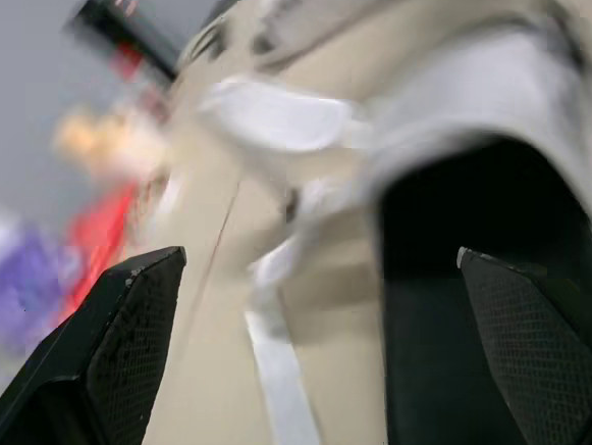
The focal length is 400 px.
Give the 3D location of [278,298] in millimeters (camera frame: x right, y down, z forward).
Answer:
(-11, 47, 246)

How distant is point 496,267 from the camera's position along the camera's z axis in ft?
0.28

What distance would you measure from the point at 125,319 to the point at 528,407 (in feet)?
0.24

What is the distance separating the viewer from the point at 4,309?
15.78 inches

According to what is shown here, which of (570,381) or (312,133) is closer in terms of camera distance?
(570,381)

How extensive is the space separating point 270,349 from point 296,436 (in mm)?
52

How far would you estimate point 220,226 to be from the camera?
0.37 m

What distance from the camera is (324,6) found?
0.38 metres

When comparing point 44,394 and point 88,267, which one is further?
point 88,267

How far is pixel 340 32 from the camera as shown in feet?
1.29

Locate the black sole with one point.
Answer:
(431, 322)

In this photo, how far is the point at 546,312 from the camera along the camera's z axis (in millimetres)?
68

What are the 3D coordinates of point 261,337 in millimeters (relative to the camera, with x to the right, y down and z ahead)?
(-21, 69, 242)

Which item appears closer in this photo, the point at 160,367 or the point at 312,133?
the point at 160,367

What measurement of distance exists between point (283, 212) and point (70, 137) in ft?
1.08

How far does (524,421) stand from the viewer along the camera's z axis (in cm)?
7.5

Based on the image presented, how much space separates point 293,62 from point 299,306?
29.2cm

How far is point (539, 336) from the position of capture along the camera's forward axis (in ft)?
0.23
